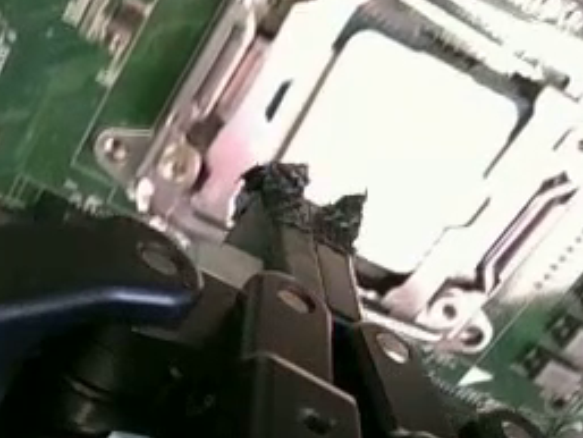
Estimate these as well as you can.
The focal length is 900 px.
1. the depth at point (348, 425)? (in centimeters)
Looks like 9.5 centimeters.
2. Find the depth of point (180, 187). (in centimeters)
Depth: 19.0 centimeters.
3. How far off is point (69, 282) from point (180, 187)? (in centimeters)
9.2 centimeters or so.
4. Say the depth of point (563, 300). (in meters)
Somewhere near 0.214 meters.
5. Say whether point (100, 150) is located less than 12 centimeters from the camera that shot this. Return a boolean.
False
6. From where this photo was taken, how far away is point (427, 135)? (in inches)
Depth: 7.2 inches.
